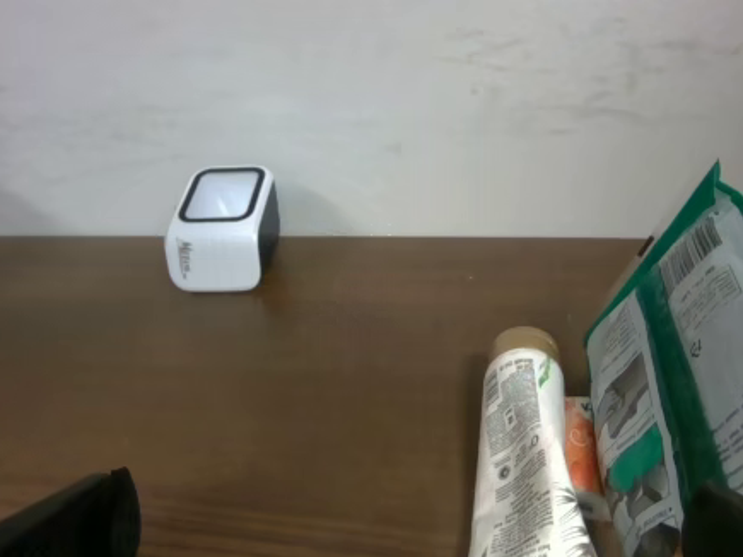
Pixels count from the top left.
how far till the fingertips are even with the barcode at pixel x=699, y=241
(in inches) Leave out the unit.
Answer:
7.5
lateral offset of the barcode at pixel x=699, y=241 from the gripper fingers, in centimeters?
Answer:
14.8 right
